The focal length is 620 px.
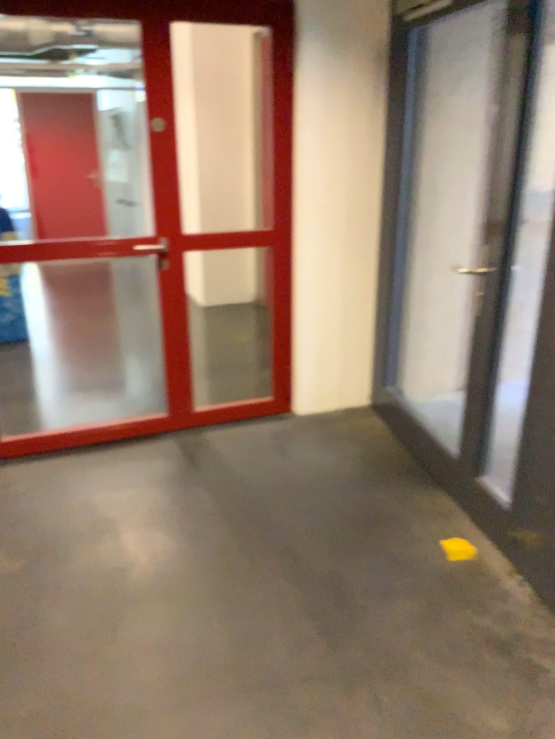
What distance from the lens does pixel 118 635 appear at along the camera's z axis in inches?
81.7

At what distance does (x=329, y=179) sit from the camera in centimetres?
329

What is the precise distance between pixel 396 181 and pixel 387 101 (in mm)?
405

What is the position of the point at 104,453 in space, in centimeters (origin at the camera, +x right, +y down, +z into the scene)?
(-90, 48, 325)

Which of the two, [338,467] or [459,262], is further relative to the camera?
[459,262]

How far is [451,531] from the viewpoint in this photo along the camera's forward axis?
258 centimetres

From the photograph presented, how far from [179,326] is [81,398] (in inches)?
40.4

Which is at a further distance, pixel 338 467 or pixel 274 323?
pixel 274 323

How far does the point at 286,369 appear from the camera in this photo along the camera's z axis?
3.64m

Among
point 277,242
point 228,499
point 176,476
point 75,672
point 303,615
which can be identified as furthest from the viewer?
point 277,242

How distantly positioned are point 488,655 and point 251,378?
103 inches

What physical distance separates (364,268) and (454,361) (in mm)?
834

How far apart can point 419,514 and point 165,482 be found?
1.19 metres

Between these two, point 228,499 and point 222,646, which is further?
point 228,499

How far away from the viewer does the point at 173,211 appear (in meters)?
3.13

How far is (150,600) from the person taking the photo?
7.29 ft

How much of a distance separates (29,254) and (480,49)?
247cm

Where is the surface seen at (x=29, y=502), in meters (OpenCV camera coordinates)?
(-1.12, 0.64, 2.83)

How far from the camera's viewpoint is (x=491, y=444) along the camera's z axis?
2.67 m

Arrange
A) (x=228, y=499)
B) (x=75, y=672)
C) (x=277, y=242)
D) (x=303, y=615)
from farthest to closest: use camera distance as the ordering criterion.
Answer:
(x=277, y=242) > (x=228, y=499) > (x=303, y=615) > (x=75, y=672)

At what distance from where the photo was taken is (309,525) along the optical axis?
264cm

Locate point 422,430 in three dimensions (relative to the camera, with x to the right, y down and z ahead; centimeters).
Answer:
(75, 35, 320)

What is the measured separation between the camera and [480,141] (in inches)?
132
